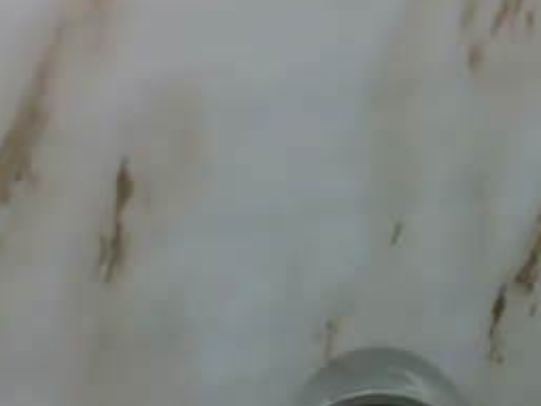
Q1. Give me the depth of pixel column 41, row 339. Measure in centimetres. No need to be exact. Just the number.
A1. 36

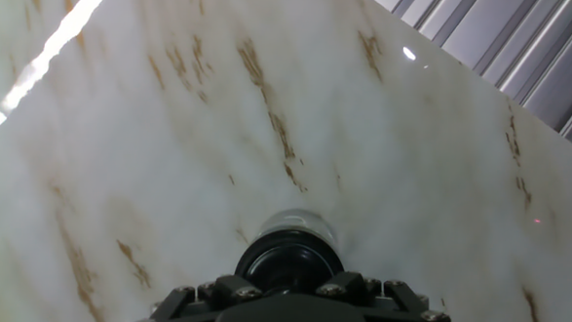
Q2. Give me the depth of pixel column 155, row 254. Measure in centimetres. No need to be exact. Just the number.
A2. 36

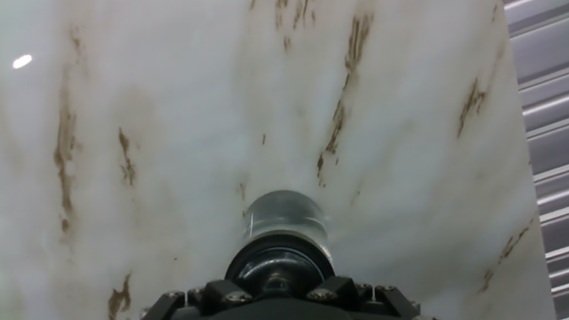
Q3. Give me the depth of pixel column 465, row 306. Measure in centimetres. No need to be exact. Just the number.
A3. 40

